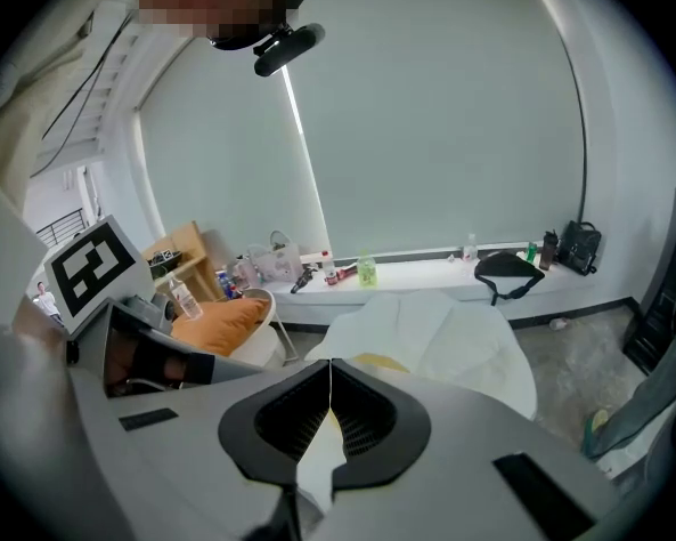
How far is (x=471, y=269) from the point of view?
82.4 centimetres

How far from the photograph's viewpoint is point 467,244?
74.6 centimetres

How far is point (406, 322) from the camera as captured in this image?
2.216 feet

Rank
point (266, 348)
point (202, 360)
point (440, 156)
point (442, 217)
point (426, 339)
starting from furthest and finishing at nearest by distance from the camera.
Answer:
point (266, 348) > point (442, 217) > point (440, 156) > point (426, 339) > point (202, 360)

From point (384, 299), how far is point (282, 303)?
67.0 centimetres

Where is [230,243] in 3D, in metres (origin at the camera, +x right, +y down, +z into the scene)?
(-0.837, -0.210, 1.207)

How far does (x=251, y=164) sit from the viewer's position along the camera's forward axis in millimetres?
891

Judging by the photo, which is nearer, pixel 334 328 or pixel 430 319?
pixel 430 319

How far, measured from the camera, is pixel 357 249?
3.258ft

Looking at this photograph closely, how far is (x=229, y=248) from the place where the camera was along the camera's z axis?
4.038 feet

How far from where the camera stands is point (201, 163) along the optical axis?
3.007 feet

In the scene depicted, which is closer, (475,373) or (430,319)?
(475,373)

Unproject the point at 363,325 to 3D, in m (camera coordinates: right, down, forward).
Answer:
(0.115, 0.254, 0.764)

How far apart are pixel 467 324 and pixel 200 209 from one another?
5.777ft

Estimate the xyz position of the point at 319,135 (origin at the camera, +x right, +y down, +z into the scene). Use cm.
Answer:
(-8.9, -67.9, 73.2)

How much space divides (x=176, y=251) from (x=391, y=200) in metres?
1.554

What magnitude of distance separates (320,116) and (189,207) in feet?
4.073

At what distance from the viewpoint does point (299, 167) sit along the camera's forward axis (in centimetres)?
86.6

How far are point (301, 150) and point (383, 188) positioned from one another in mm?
493

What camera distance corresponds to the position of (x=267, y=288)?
112.7 cm

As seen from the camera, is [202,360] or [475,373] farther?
[475,373]

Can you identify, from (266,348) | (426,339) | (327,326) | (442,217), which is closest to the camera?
(426,339)

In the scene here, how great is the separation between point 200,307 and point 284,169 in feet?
2.762
